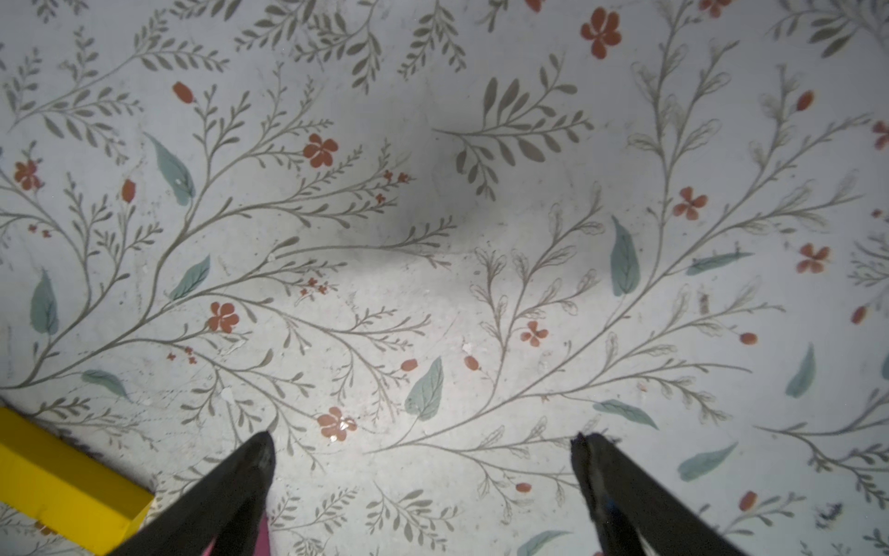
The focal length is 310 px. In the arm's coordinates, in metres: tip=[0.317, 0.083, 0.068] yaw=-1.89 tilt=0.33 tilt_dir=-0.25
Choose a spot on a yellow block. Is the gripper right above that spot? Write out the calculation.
Yellow block: pixel (84, 518)
Where the gripper would land: (436, 365)
Offset right in the image ~ -0.175 m
Offset up in the image ~ -0.075 m
Image right, in the arm's axes = (cos(yaw), sin(yaw)) = (cos(-1.89), sin(-1.89)) = (-0.314, -0.949)
Image up, in the arm's axes = (-sin(yaw), cos(yaw)) = (0.949, -0.314)
Move = offset right * image right + offset up * image up = -0.175 * (-0.314, -0.949) + (-0.075) * (0.949, -0.314) = (-0.016, 0.190) m
New position = tip + move = (0.317, 0.083) + (-0.016, 0.190) = (0.301, 0.273) m
Length of the move = sqrt((-0.016)**2 + 0.190**2) = 0.191 m
Lined up (within 0.02 m)? 0.191 >= 0.02, so no
